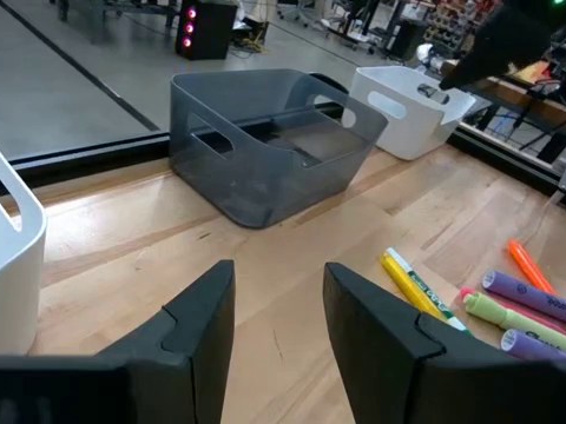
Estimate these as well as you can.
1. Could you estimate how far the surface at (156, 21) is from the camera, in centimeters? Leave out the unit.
389.6
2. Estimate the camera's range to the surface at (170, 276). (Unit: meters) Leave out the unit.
0.258
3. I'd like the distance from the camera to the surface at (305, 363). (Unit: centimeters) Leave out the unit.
23.7
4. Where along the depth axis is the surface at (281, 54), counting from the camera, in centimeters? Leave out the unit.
378.9
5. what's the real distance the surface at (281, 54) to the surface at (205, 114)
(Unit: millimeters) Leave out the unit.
3788
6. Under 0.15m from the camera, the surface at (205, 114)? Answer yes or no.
no
